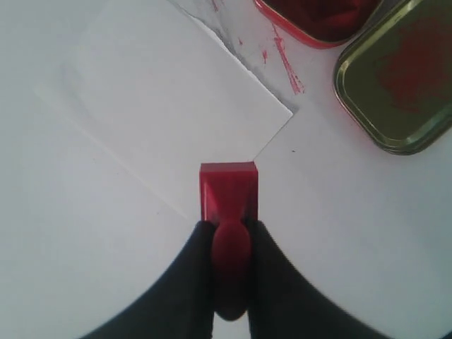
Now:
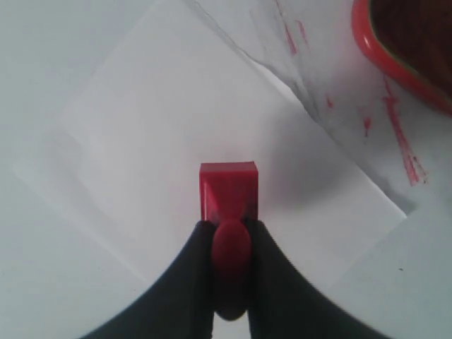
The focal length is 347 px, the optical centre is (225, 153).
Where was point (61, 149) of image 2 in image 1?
[66, 77]
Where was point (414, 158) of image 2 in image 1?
[296, 76]
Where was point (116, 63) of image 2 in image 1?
[102, 19]
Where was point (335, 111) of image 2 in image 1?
[244, 48]
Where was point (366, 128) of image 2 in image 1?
[265, 58]
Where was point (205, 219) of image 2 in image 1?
on the gripper
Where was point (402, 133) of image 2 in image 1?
[287, 60]
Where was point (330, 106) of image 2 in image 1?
[241, 44]
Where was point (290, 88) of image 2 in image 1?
[216, 33]
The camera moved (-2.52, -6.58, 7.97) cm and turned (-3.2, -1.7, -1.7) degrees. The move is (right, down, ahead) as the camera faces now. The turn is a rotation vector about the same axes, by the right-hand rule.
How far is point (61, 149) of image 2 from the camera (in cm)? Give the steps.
In image 1: (66, 77)
Lens distortion: small
Corrected for the turn = (66, 77) rotated by (3.2, 1.7, 1.7) degrees = (79, 53)
Shift in y = 53 - 149 = -96 px
Pixels from centre = 53 - 153 = -100 px
Depth = (focal length × move down - pixels from centre × move ahead) / shift = (347 × (-6.58) - (-100) × 7.97) / (-96) = (-2283.26 - (-797)) / (-96) = -1486.26 / (-96) = 15.5 cm
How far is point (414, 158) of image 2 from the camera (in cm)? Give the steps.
In image 1: (296, 76)
Lens distortion: small
Corrected for the turn = (296, 76) rotated by (3.2, 1.7, 1.7) degrees = (310, 57)
Shift in x = 310 - 414 = -104 px
Pixels from centre = 310 - 225 = 85 px
Depth = (focal length × move right - pixels from centre × move ahead) / shift = (347 × (-2.52) - 85 × 7.97) / (-104) = (-874.44 - 677.45) / (-104) = -1551.89 / (-104) = 14.9 cm
